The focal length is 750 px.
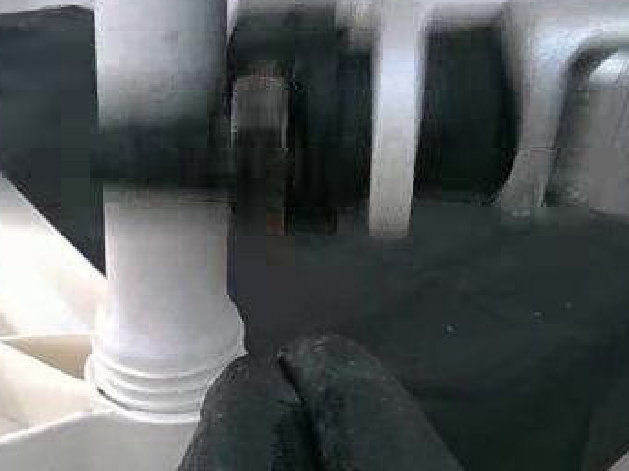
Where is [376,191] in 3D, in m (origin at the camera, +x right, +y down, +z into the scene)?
(0.016, -0.011, 0.203)

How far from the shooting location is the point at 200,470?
2.66 inches

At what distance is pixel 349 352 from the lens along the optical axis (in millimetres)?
86

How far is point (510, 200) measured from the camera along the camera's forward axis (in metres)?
0.22

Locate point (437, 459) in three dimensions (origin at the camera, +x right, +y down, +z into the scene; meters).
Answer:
(0.011, 0.021, 0.069)

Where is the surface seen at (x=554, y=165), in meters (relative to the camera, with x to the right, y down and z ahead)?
(0.064, -0.018, 0.210)

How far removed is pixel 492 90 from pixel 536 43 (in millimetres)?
15

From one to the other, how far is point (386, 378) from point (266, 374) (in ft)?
0.04

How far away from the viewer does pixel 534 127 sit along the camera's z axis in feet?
0.68

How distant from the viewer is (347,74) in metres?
0.20

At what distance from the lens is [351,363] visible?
8.3 centimetres

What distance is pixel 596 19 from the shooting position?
0.668 ft

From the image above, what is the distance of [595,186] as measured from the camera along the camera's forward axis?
210mm

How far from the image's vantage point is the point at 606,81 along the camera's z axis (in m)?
0.20
